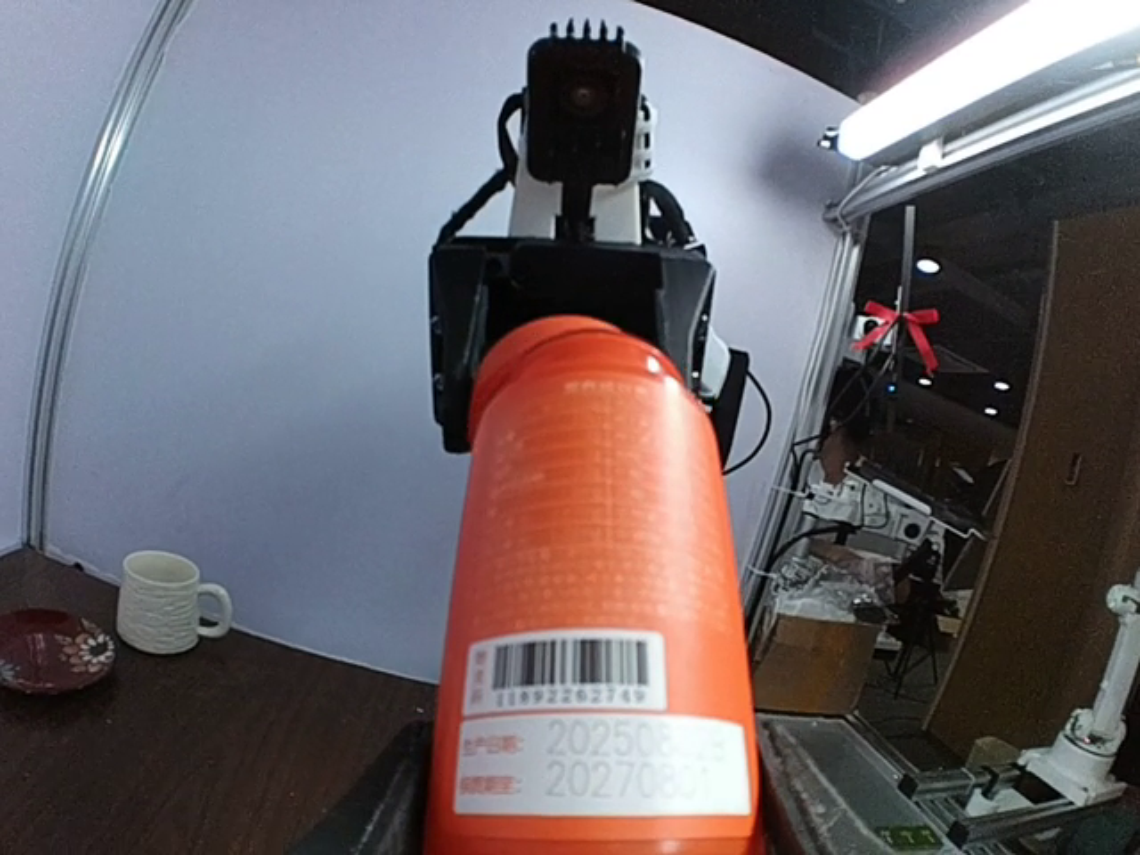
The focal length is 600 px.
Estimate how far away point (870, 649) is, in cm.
83.4
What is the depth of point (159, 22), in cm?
55.8
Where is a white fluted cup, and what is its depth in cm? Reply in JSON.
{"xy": [161, 615], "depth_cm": 50.1}
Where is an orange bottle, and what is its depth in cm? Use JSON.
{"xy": [595, 731], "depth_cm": 6.6}
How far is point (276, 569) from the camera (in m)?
0.685
